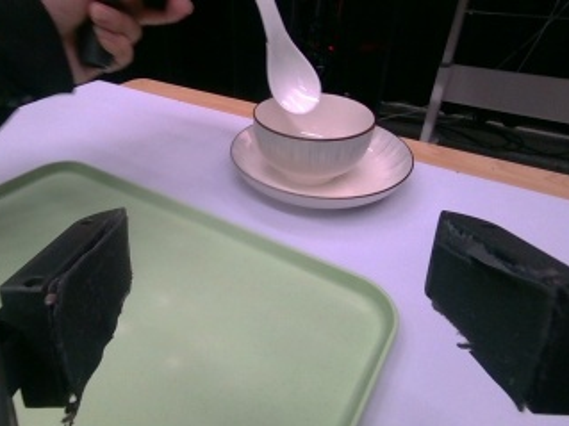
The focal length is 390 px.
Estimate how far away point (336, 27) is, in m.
1.962
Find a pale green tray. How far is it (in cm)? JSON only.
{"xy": [250, 346], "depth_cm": 24.3}
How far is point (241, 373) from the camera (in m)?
0.228
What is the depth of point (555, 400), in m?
0.063
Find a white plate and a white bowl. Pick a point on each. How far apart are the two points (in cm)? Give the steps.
White plate: at (379, 173), depth: about 38.7 cm
White bowl: at (313, 143), depth: about 32.3 cm
Gap in the image plane: about 8.0 cm
Depth gap = 38.7 - 32.3 = 6.4 cm
Total distance = sqrt(gap in the image plane^2 + depth gap^2) = sqrt(8.0^2 + 6.4^2) = 10.2 cm
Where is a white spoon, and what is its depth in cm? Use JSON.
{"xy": [291, 75], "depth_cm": 34.0}
